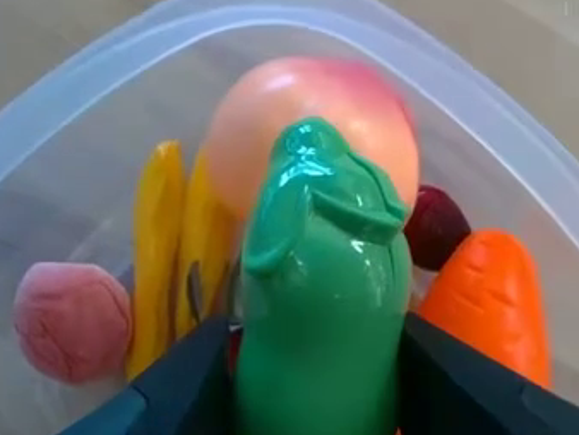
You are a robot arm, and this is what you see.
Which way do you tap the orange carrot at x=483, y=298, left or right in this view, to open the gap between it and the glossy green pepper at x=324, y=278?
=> right
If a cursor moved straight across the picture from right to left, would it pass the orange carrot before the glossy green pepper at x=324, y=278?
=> yes
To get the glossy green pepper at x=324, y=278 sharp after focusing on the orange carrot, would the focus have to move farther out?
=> no
